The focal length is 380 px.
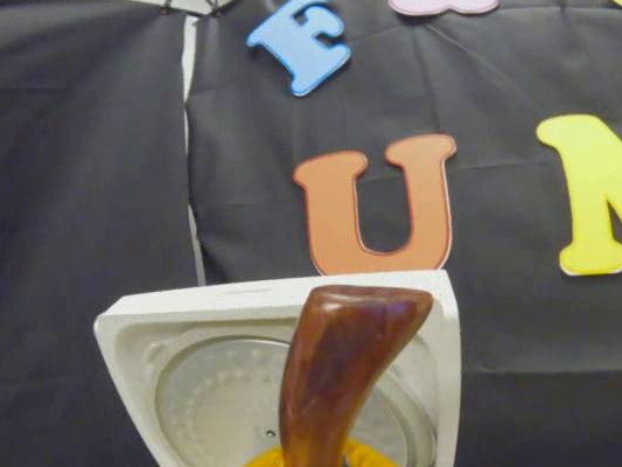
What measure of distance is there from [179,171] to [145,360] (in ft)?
2.186

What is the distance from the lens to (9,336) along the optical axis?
0.477 m

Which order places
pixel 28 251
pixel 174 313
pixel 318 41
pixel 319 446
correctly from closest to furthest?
1. pixel 319 446
2. pixel 174 313
3. pixel 28 251
4. pixel 318 41

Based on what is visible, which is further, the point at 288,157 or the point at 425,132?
the point at 288,157

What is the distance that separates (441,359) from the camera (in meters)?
0.138

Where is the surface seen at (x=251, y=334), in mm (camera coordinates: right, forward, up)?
(-29, 170, -54)

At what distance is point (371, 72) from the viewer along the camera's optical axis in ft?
2.153

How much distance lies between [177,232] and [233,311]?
63.4cm

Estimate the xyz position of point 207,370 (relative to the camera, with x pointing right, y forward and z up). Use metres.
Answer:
(-0.056, 0.180, -0.081)

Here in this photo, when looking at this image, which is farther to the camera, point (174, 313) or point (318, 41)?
point (318, 41)

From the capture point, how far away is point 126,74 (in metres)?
0.716

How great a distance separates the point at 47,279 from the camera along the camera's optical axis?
0.550m

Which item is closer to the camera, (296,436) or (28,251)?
(296,436)

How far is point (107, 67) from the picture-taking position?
685 mm

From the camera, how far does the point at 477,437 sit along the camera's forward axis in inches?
18.89

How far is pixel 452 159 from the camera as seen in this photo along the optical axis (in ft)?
1.901

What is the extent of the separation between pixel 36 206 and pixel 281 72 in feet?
1.896

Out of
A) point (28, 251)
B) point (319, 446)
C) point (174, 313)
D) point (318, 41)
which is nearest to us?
point (319, 446)

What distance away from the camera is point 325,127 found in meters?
0.691

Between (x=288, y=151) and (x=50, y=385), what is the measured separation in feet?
2.239

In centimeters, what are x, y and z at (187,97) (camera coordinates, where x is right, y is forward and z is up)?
(-30.0, 84.0, 39.5)

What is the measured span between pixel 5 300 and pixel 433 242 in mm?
753

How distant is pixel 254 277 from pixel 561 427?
640 mm
